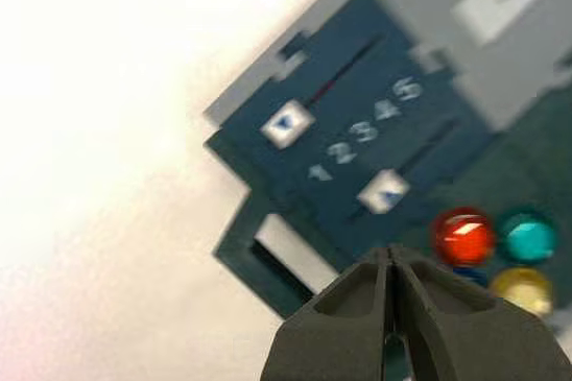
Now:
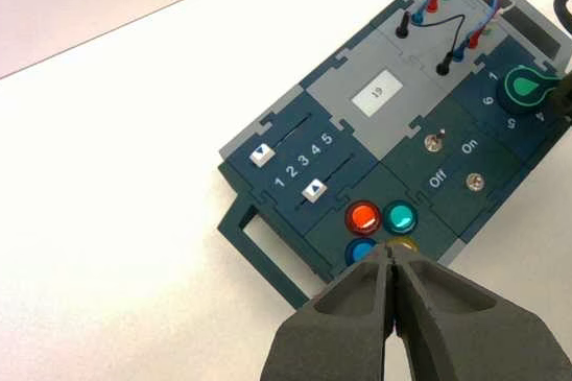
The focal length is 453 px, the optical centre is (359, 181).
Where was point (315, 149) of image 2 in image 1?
[384, 111]
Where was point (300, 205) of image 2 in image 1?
[356, 215]
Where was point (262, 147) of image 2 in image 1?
[289, 114]
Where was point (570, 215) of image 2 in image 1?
out of view
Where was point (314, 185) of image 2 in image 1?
[382, 180]
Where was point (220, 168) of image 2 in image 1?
[210, 145]
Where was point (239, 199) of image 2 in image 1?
[247, 204]
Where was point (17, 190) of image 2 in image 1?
out of view
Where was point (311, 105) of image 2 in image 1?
[379, 18]
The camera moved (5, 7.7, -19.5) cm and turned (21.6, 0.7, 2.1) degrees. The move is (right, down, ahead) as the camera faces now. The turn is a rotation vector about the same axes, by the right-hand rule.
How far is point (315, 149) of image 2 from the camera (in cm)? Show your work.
In image 1: (384, 111)
Lens distortion: small
Corrected for the turn = (384, 111) rotated by (-21.6, -0.7, -2.1) degrees = (379, 283)
Parallax in y = 283 - 149 = 134 px
Pixels from centre = 283 - 181 = 102 px
Depth = (focal length · move down - pixels from centre · move ahead) / parallax = (453 · 7.7 - 102 · (-19.5)) / 134 = (3488.1 - (-1989)) / 134 = 5477.1 / 134 = 40.9 cm
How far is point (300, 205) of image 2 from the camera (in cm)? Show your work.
In image 1: (356, 215)
Lens distortion: small
Corrected for the turn = (356, 215) rotated by (-21.6, -0.7, -2.1) degrees = (355, 401)
Parallax in y = 401 - 205 = 196 px
Pixels from centre = 401 - 181 = 220 px
Depth = (focal length · move down - pixels from centre · move ahead) / parallax = (453 · 7.7 - 220 · (-19.5)) / 196 = (3488.1 - (-4290)) / 196 = 7778.1 / 196 = 39.7 cm
